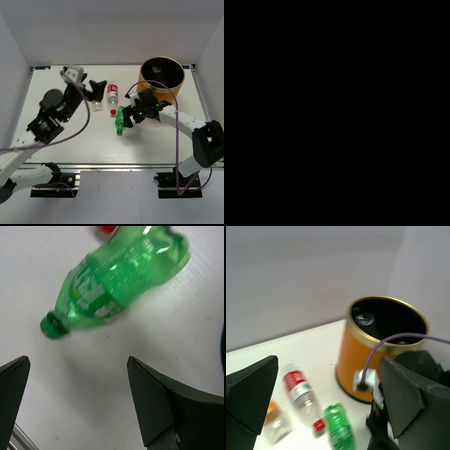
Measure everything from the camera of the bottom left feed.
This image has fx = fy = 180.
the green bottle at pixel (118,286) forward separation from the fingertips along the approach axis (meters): 0.049
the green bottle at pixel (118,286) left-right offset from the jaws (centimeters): 3.3 right
